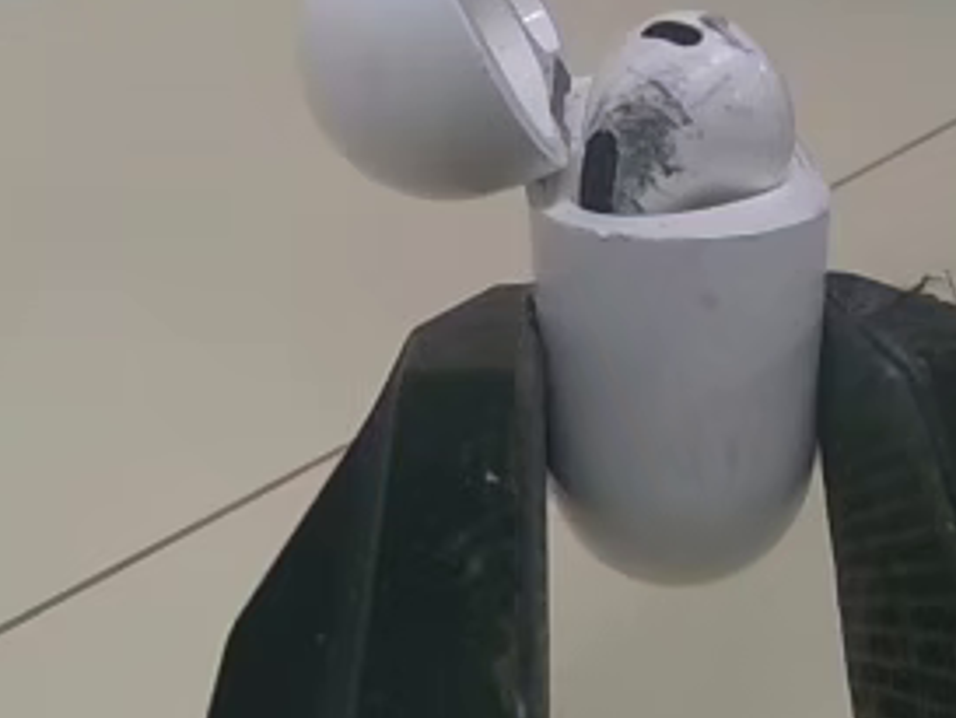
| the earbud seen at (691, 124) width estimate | 1.3 centimeters |
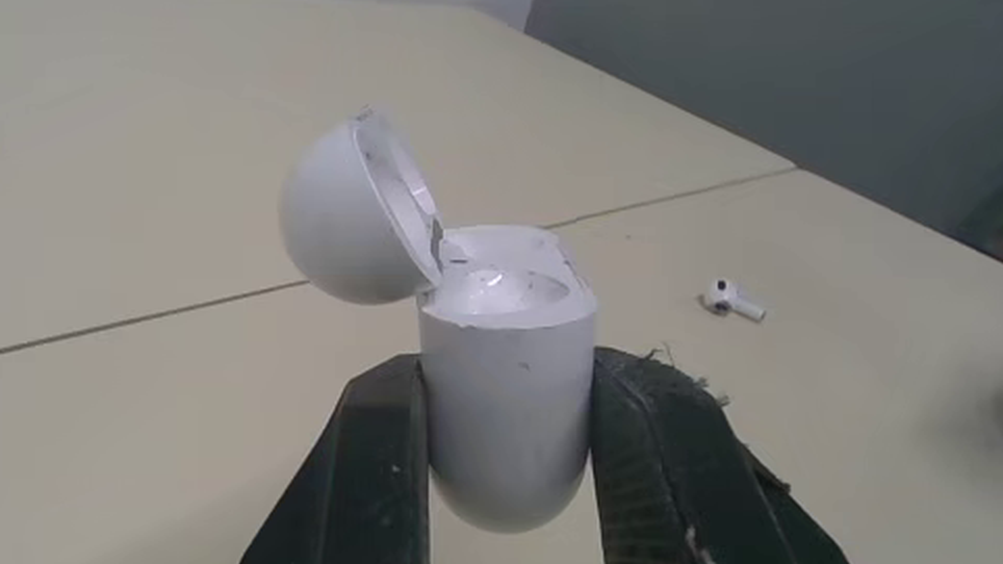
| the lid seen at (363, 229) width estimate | 1.8 centimeters |
